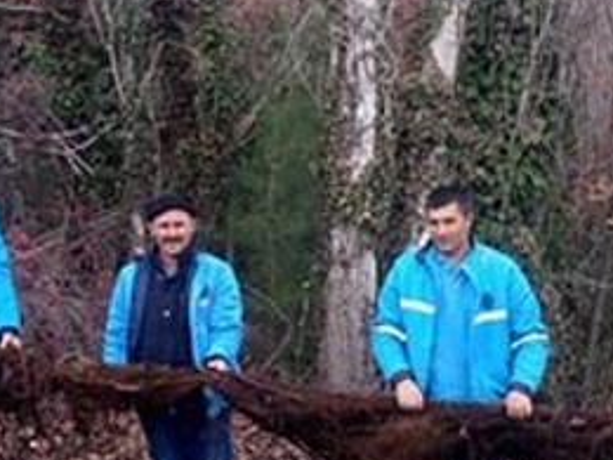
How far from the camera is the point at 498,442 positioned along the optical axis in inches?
218

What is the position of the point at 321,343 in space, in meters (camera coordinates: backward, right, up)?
(-12.79, 0.14, -1.07)

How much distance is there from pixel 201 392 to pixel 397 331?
88cm

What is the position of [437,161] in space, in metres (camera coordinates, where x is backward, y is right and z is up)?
(-12.48, 1.19, 0.62)

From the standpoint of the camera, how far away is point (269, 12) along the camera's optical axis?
16.1m

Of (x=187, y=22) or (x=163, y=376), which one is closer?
(x=163, y=376)

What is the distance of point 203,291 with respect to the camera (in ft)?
19.2

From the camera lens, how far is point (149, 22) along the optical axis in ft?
45.3

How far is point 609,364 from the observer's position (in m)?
14.1

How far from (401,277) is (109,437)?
8.80 ft

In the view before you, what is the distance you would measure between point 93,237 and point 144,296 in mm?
7180

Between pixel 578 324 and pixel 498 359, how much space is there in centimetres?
860

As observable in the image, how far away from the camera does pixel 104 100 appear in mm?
13768

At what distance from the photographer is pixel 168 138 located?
14062mm

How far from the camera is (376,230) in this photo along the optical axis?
12.3 metres

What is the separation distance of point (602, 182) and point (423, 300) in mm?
8646

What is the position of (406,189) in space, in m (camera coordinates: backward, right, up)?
(-12.40, 0.91, 0.36)

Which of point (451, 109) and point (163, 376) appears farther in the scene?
point (451, 109)

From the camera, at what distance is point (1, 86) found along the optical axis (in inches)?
504

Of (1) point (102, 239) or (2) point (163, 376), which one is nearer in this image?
(2) point (163, 376)

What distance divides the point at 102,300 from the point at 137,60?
2.75 meters
